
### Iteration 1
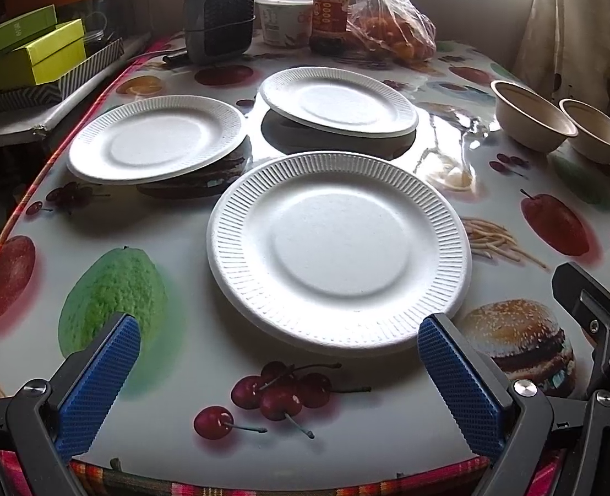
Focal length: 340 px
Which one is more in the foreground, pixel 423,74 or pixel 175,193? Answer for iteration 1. pixel 175,193

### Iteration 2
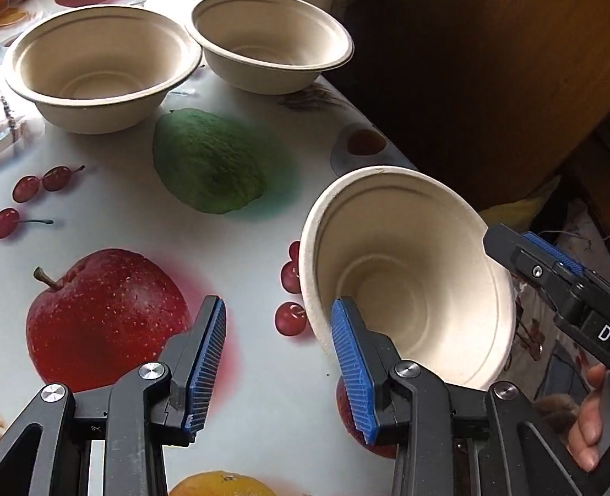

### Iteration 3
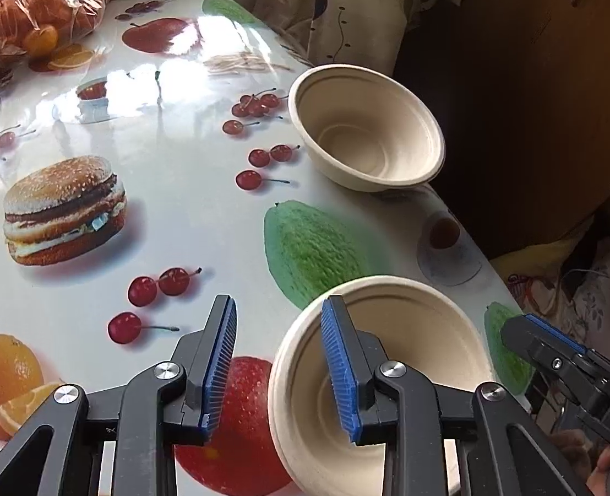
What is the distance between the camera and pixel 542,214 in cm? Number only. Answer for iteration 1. 26.5

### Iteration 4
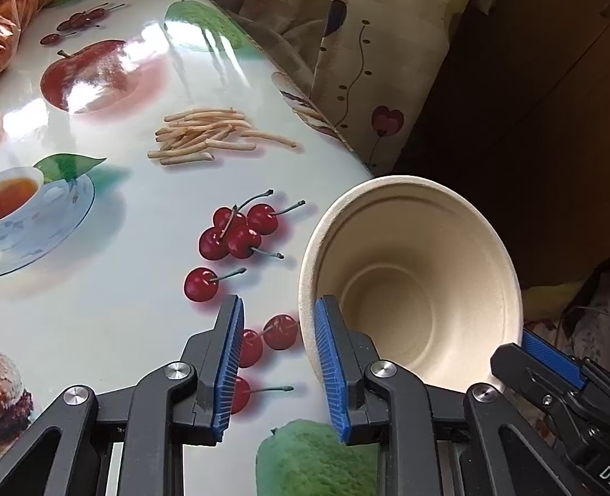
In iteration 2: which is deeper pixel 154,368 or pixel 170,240 pixel 170,240
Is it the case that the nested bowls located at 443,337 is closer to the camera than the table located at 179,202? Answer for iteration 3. Yes.
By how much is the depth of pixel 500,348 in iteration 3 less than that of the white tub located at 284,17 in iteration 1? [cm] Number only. 22.1
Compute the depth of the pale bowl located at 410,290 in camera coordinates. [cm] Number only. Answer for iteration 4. 19.9
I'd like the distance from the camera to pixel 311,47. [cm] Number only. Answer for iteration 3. 46.0
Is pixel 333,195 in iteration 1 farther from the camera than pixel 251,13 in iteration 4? No.
